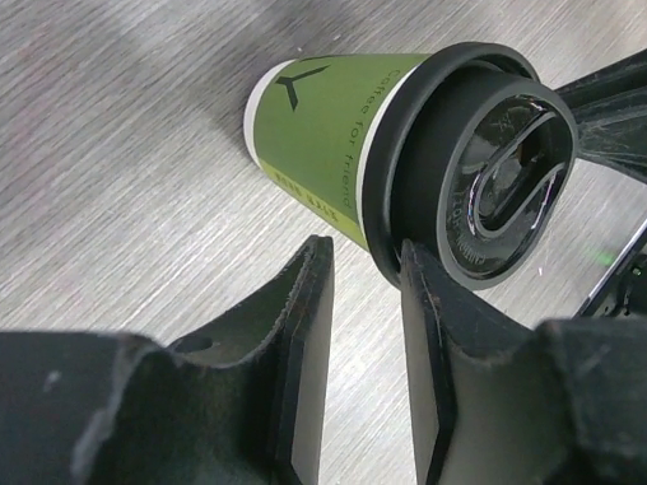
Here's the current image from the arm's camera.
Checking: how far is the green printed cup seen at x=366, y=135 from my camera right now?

approx. 14.2 cm

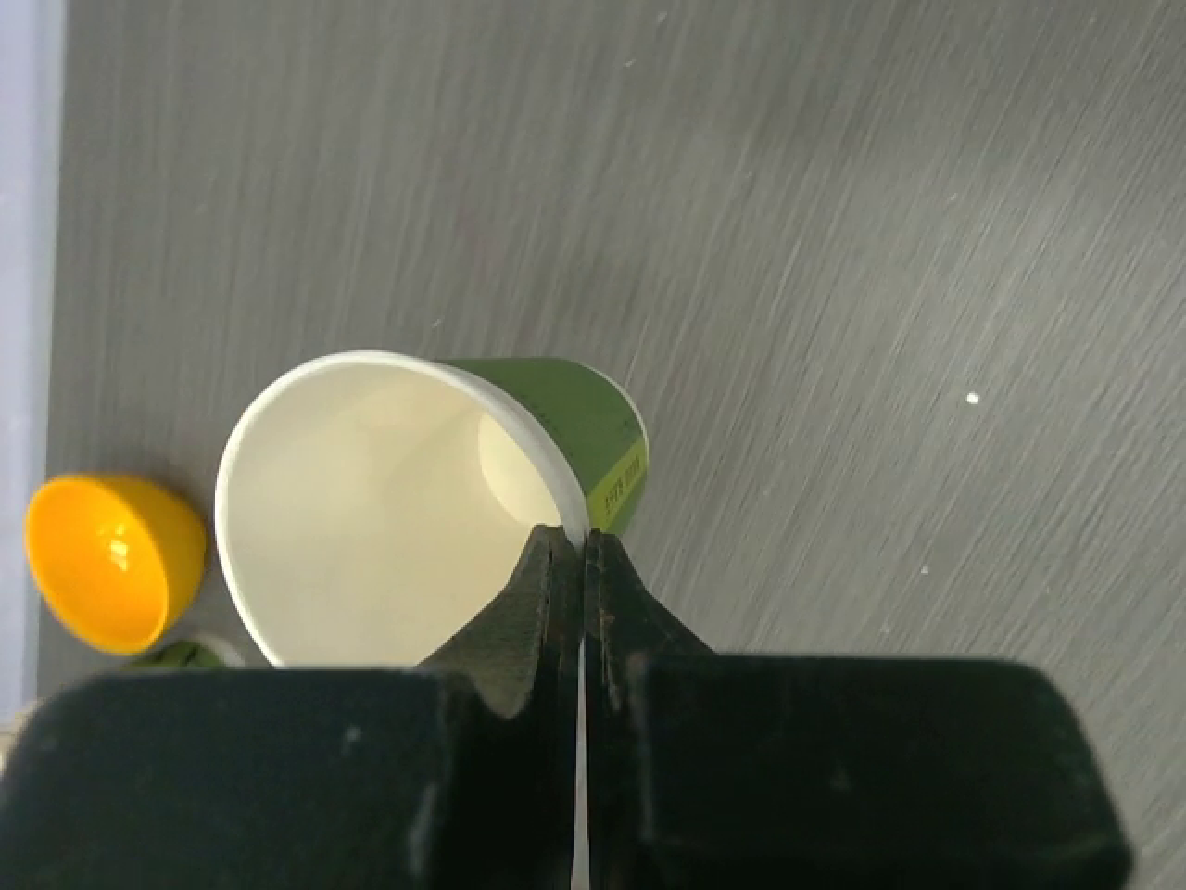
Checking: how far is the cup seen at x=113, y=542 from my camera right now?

approx. 46.0 cm

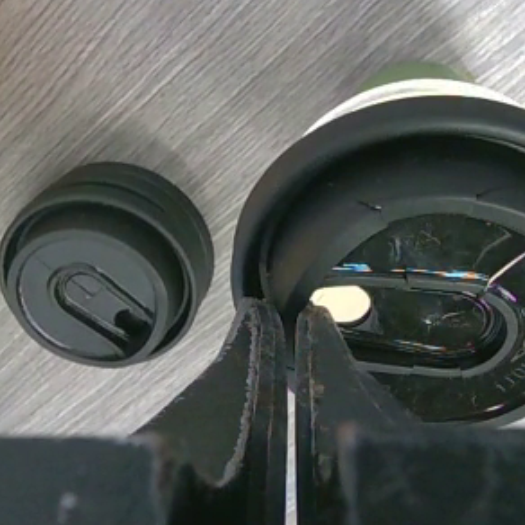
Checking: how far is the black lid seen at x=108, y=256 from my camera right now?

approx. 28.8 cm

